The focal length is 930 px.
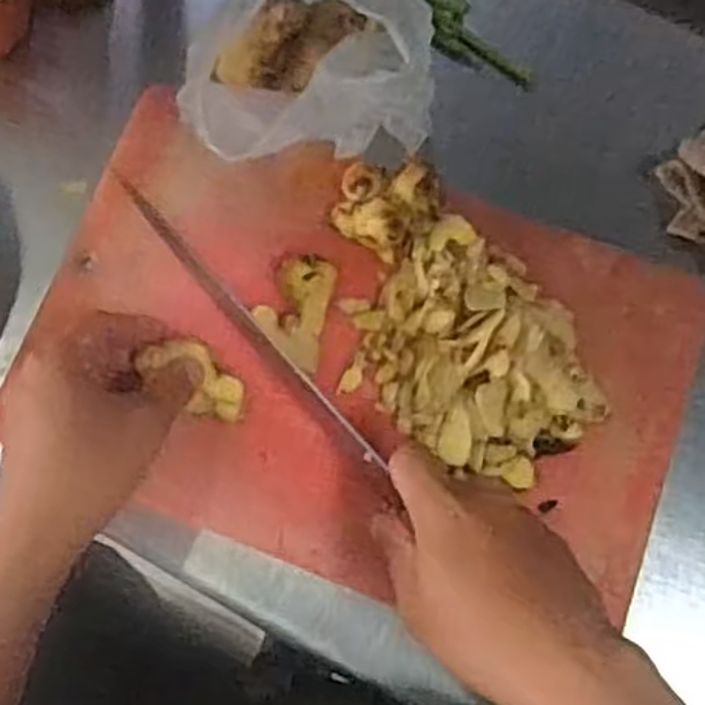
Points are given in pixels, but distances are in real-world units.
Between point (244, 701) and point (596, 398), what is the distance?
249 mm

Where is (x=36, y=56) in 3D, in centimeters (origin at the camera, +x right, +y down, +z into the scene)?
(-20.3, -19.0, 57.9)

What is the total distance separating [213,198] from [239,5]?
0.113 meters

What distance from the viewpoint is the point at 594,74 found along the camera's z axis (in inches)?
23.17

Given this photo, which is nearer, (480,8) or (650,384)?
(650,384)

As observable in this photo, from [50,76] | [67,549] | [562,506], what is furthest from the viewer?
[50,76]

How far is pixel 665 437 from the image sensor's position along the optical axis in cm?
52.7

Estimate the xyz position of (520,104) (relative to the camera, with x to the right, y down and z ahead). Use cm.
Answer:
(10.7, -15.8, 59.3)

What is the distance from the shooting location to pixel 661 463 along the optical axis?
523mm

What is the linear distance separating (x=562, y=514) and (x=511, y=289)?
12.8cm

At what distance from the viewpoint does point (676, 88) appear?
580 millimetres

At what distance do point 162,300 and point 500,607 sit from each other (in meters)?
0.255

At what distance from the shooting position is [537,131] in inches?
23.60

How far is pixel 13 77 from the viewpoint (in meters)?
0.576

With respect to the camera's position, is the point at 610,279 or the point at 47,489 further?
the point at 610,279

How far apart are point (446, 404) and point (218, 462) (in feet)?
0.424

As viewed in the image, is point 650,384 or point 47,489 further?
point 650,384

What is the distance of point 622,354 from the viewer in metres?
0.542

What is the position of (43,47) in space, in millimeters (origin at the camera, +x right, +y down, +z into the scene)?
(-198, -196, 578)

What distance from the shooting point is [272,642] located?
19.64 inches

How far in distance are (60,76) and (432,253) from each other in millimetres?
272

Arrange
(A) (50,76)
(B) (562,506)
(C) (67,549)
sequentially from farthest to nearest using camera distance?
1. (A) (50,76)
2. (B) (562,506)
3. (C) (67,549)

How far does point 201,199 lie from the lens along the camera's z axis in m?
0.548
